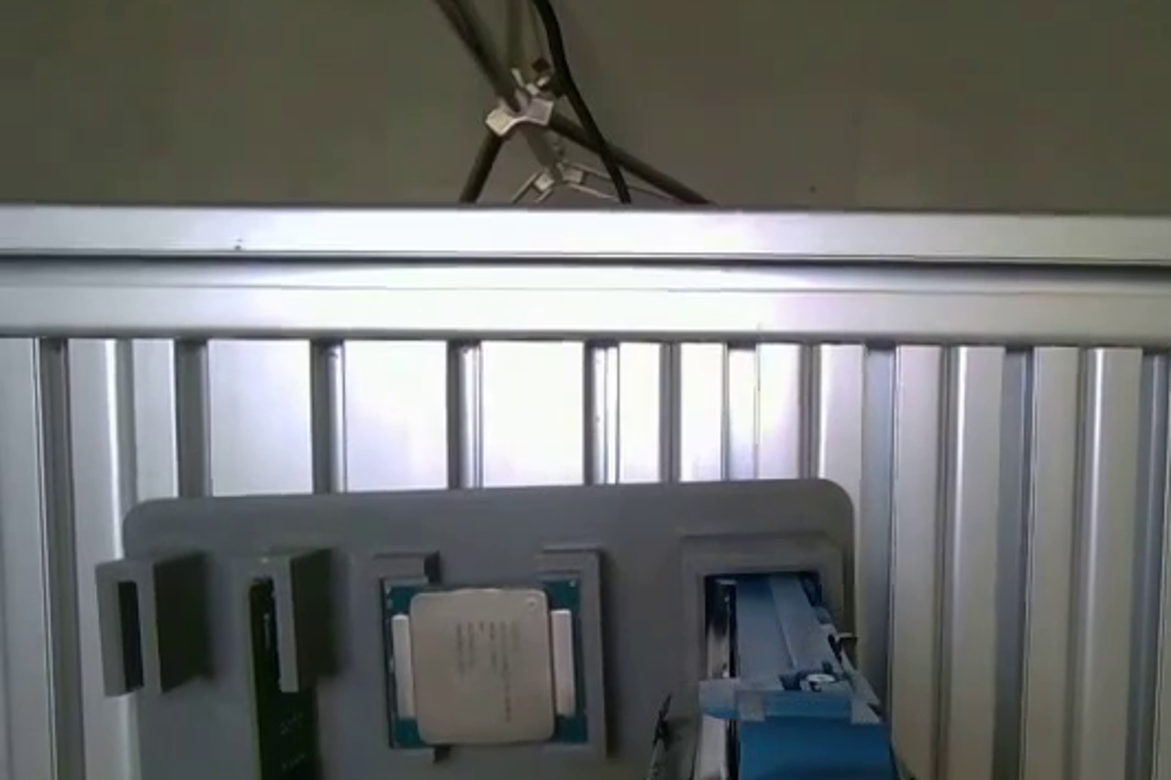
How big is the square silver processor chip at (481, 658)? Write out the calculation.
Real span ≈ 4.2 cm
Endpoints: (478, 590), (486, 744)
Span in the image = √((486 - 478)² + (744 - 590)²) = 154 px
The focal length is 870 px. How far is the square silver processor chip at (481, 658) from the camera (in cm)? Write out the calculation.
Distance from the camera = focal length · real span / span in the image = 870 · 4.2 / 154 = 23.7 cm
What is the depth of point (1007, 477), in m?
0.25
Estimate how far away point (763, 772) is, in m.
0.12
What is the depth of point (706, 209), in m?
0.25
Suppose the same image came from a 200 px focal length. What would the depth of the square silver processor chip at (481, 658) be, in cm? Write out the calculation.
Distance from the camera = focal length · real span / span in the image = 200 · 4.2 / 154 = 5.5 cm
